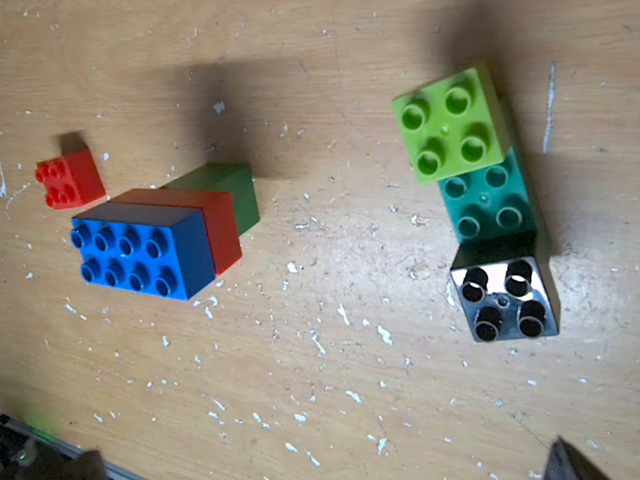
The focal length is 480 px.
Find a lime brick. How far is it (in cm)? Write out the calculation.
Location: (451, 120)
Edges: (406, 146), (501, 109)
Apparent size = √((501 - 406)² + (146 - 109)²) = 102 px
Physical size ≈ 3.3 cm
Depth = focal length · physical size / apparent size = 480 · 3.3 / 102 = 15.5 cm
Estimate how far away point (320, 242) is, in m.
0.255
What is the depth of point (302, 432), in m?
0.312
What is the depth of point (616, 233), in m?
0.187
